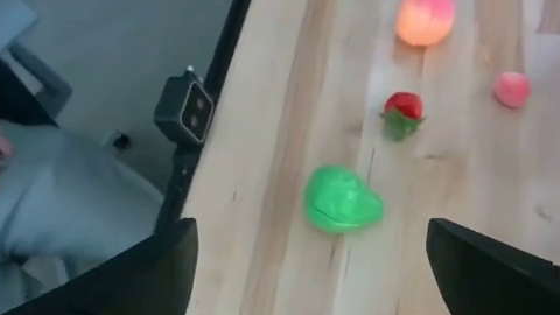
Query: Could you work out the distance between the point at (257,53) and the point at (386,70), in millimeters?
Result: Around 128 millimetres
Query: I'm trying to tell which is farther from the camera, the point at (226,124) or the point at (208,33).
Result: The point at (208,33)
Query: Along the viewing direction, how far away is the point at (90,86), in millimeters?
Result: Around 1340 millimetres
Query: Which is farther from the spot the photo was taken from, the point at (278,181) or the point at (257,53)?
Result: The point at (257,53)
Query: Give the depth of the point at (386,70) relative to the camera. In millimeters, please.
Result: Around 354 millimetres
